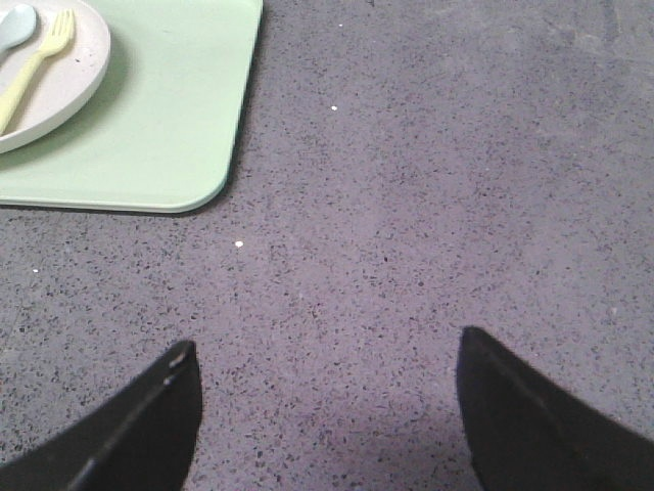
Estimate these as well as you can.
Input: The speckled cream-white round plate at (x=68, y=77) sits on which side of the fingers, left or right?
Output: left
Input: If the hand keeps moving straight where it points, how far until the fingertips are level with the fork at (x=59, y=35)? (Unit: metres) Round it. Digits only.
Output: 0.36
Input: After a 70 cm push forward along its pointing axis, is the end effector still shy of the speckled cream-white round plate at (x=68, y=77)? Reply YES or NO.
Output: NO.
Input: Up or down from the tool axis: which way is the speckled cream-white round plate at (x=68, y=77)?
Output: up
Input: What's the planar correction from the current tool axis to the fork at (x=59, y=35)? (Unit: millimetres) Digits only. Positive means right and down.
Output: [-230, -77]
